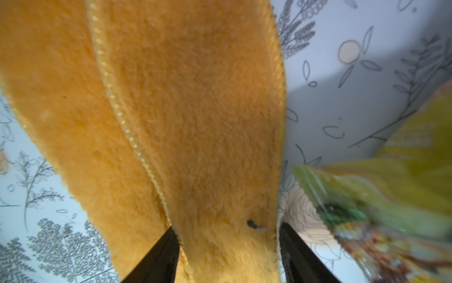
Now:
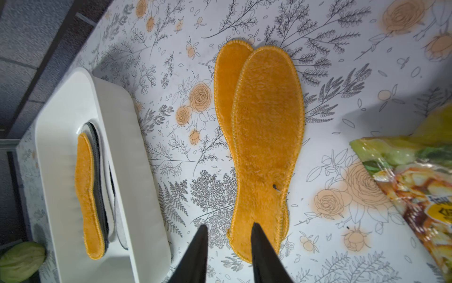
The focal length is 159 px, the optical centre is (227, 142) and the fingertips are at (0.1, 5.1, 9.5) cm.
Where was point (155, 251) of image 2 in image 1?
out of view
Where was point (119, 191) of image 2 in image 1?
out of view
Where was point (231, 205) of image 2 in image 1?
[113, 267]
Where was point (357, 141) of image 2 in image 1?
[307, 169]
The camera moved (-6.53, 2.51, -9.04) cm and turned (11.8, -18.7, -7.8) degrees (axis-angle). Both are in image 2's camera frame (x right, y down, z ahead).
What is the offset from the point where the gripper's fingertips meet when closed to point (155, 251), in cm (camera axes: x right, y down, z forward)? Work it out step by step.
Match in image 1: out of view, so can't triangulate
Estimated depth ≈ 23.1 cm
Right of the camera ≈ -10.6 cm
Down from the camera ≈ 14.9 cm
Offset = (right, down, depth) - fingertips = (-10.6, 14.9, 23.1) - (0.1, 5.1, 9.5) = (-10.7, 9.8, 13.6) cm
Between the fingers? no
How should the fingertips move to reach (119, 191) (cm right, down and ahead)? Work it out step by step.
Match in image 1: out of view, so can't triangulate
Estimated depth ≈ 20.8 cm
Right of the camera ≈ -14.3 cm
Down from the camera ≈ 5.9 cm
Offset = (right, down, depth) - fingertips = (-14.3, 5.9, 20.8) - (0.1, 5.1, 9.5) = (-14.4, 0.8, 11.3) cm
Between the fingers? no
